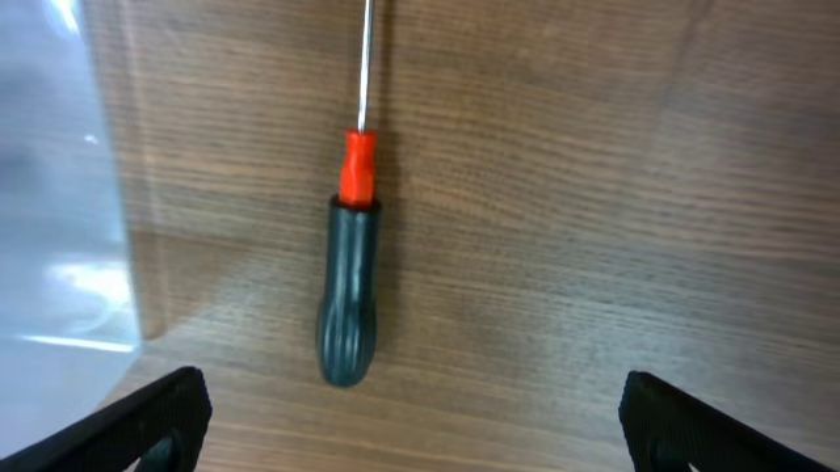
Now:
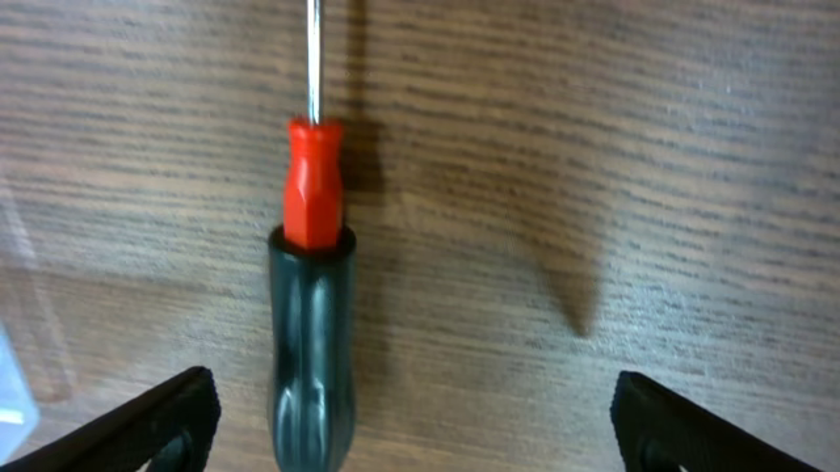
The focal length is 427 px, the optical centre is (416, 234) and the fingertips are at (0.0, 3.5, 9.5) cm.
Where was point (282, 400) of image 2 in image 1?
[330, 312]
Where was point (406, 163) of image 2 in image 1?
[413, 157]
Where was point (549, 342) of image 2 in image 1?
[508, 281]
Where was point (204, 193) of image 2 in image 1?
[284, 177]
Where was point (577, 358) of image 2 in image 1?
[528, 293]
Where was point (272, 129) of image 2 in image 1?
[332, 137]
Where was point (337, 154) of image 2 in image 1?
[373, 150]
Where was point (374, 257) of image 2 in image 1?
[391, 220]
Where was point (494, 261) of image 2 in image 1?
[468, 222]
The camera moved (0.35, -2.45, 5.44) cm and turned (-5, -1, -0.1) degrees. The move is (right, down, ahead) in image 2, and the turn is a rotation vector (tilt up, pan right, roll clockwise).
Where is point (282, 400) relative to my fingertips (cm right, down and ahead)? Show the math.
Same point in image 1: (330, 312)
Lens distortion: small
Without the rotation = (330, 312) rotated by (5, 1, 0.1) degrees = (339, 274)
Parallax in y = 274 - 400 = -126 px
Pixels from centre = 274 - 234 = 40 px
Depth = (focal length * move down - pixels from centre * move ahead) / parallax = (427 * (-2.45) - 40 * 5.44) / (-126) = (-1046.15 - 217.6) / (-126) = -1263.75 / (-126) = 10.0 cm
Right of the camera = (x - centre x) * depth / focal length = (282 - 416) * 10.0 / 427 = -3.1 cm
Down from the camera = (y - centre y) * depth / focal length = (400 - 234) * 10.0 / 427 = 3.9 cm
Offset = (right, down, depth) - fingertips = (-3.1, 3.9, 10.0) - (0.0, 3.5, 9.5) = (-3.1, 0.4, 0.5) cm
If I closed now, would that point be between the fingertips? maybe
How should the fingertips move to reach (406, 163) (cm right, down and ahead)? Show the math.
Same point in image 1: (413, 157)
Lens distortion: small
Without the rotation = (413, 157) rotated by (5, 1, 0.1) degrees = (421, 118)
Parallax in y = 118 - 163 = -45 px
Pixels from centre = 118 - 234 = -116 px
Depth = (focal length * move down - pixels from centre * move ahead) / parallax = (427 * (-2.45) - (-116) * 5.44) / (-45) = (-1046.15 - (-631.04)) / (-45) = -415.11 / (-45) = 9.2 cm
Right of the camera = (x - centre x) * depth / focal length = (406 - 416) * 9.2 / 427 = -0.2 cm
Down from the camera = (y - centre y) * depth / focal length = (163 - 234) * 9.2 / 427 = -1.5 cm
Offset = (right, down, depth) - fingertips = (-0.2, -1.5, 9.2) - (0.0, 3.5, 9.5) = (-0.2, -5.0, -0.3) cm
If I closed now, would that point be between the fingertips? no
